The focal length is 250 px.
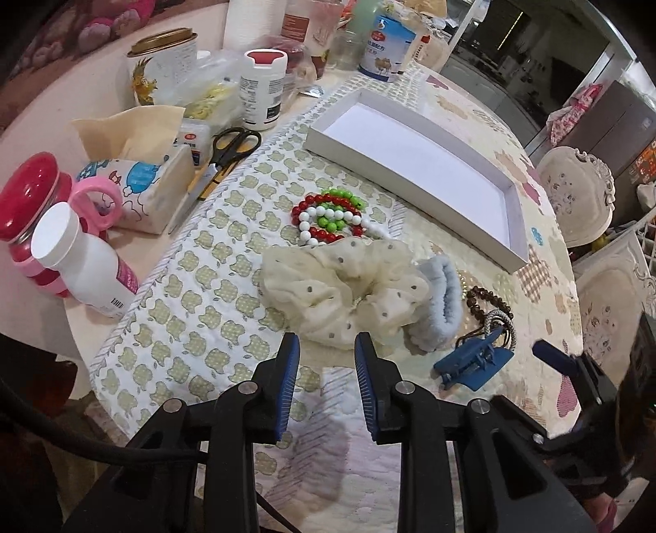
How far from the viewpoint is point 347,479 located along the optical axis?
15.2 cm

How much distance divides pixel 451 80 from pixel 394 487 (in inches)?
143.18

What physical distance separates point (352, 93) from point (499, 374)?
45.0 centimetres

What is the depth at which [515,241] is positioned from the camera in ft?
1.021

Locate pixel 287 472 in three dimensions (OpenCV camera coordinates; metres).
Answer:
(-0.031, 0.148, 0.146)

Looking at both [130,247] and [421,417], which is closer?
[421,417]

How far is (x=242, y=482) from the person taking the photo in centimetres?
4.0

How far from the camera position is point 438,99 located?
52.1 centimetres

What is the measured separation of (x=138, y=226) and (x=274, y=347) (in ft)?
0.557

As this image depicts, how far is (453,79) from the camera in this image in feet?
7.043

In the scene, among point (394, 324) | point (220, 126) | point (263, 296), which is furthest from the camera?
point (220, 126)

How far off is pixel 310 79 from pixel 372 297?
379 millimetres

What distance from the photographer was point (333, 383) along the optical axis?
0.185m

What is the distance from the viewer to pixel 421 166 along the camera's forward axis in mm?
329

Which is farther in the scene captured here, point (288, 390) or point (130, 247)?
point (130, 247)

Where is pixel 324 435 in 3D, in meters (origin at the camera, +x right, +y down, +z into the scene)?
(-0.003, 0.123, 0.166)

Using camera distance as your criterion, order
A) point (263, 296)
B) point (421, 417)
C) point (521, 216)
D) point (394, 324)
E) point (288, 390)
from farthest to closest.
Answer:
point (521, 216) → point (263, 296) → point (394, 324) → point (288, 390) → point (421, 417)

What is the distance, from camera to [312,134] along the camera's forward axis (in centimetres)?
26.2

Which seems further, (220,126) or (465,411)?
(220,126)

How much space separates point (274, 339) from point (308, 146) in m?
0.226

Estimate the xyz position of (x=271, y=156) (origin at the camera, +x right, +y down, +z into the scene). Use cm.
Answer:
(-6.5, -13.7, 26.2)

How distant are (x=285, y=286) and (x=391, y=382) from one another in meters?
0.113

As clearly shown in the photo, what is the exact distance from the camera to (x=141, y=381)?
0.460ft
